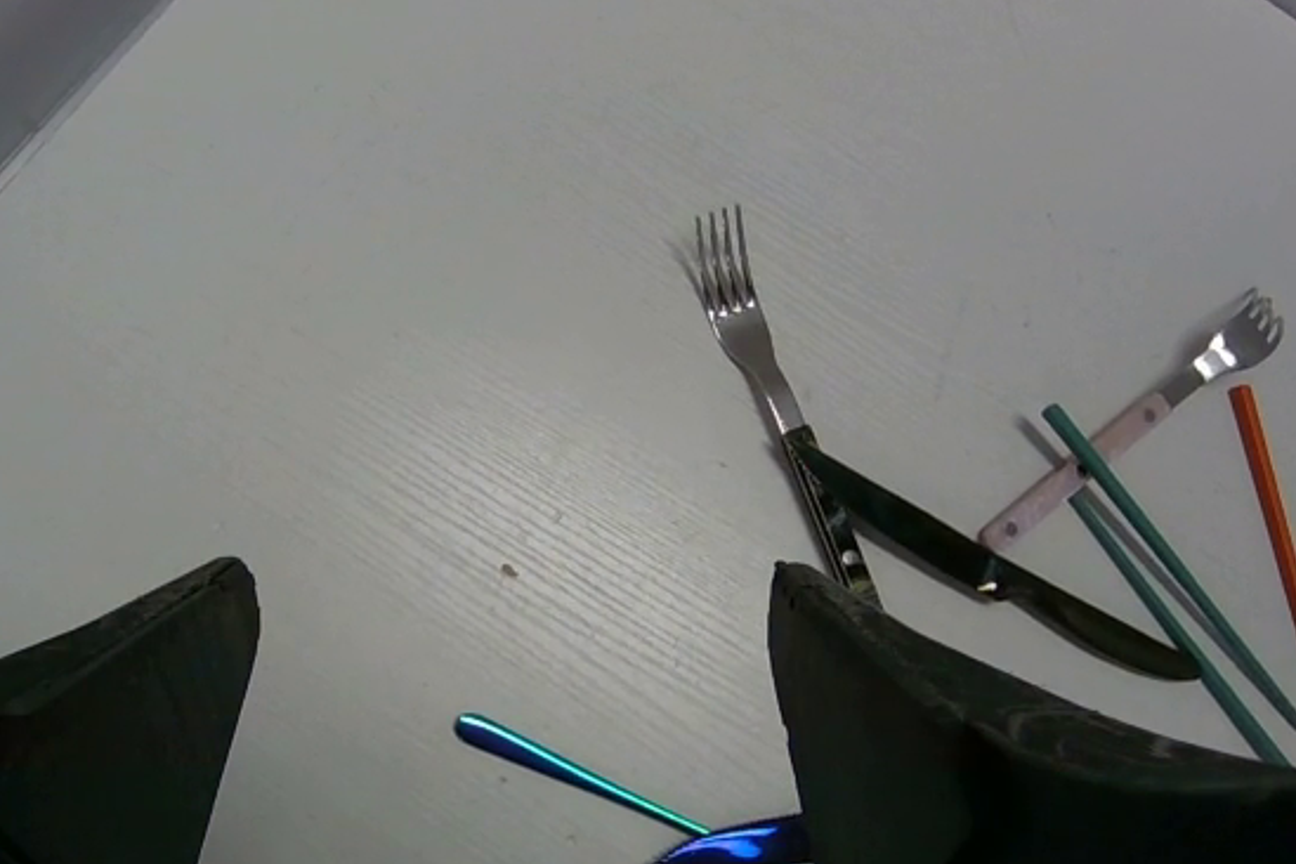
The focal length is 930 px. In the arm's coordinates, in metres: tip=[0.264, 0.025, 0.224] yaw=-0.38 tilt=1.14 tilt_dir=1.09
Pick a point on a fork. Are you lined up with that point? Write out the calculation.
Fork: at (725, 279)
Going straight down, the gripper lands at: (410, 654)
Error right in the picture ≈ 0.131 m
Error up in the picture ≈ 0.163 m
Picture right, in the arm's axes = (cos(yaw), sin(yaw)) = (cos(-0.38), sin(-0.38)) = (0.929, -0.371)
Picture up, in the arm's axes = (-sin(yaw), cos(yaw)) = (0.371, 0.929)
Move = error right × picture right + error up × picture up = 0.131 × (0.929, -0.371) + 0.163 × (0.371, 0.929) = (0.182, 0.103) m
Target = tip + move = (0.264, 0.025) + (0.182, 0.103) = (0.446, 0.128) m
Distance to move = √(0.182² + 0.103²) = 0.209 m
Lined up (within 0.02 m)? 0.209 ≥ 0.02, so no
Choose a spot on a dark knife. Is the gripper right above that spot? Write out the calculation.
Dark knife: at (886, 515)
Going straight down, the gripper lands at: (410, 654)
Error right in the picture ≈ 0.195 m
Error up in the picture ≈ 0.060 m
Picture right, in the arm's axes = (cos(yaw), sin(yaw)) = (cos(-0.38), sin(-0.38)) = (0.929, -0.371)
Picture up, in the arm's axes = (-sin(yaw), cos(yaw)) = (0.371, 0.929)
Move = error right × picture right + error up × picture up = 0.195 × (0.929, -0.371) + 0.060 × (0.371, 0.929) = (0.203, -0.017) m
Target = tip + move = (0.264, 0.025) + (0.203, -0.017) = (0.467, 0.008) m
Distance to move = √(0.203² + (-0.017)²) = 0.204 m
Lined up (within 0.02 m)? 0.204 ≥ 0.02, so no
